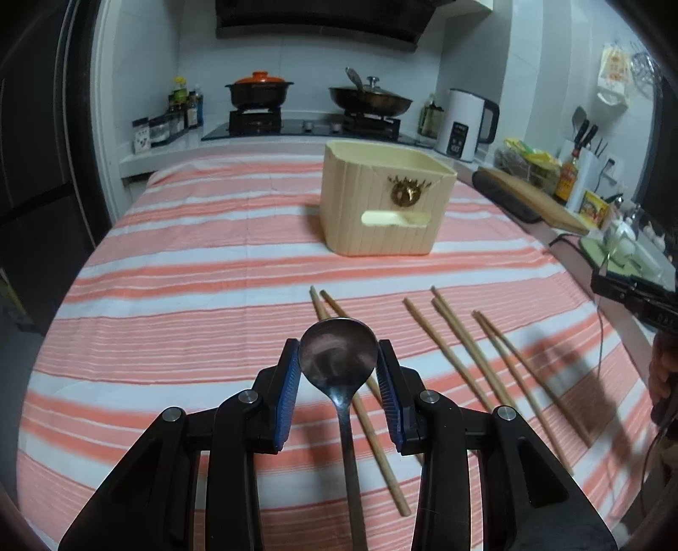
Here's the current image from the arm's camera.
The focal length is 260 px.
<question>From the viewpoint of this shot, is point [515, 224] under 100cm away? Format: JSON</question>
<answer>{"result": true}</answer>
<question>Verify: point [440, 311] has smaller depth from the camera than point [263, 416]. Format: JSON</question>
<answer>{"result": false}</answer>
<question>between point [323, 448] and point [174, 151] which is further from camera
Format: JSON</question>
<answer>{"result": "point [174, 151]"}</answer>
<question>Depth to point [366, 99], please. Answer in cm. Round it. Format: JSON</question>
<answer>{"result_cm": 72}</answer>
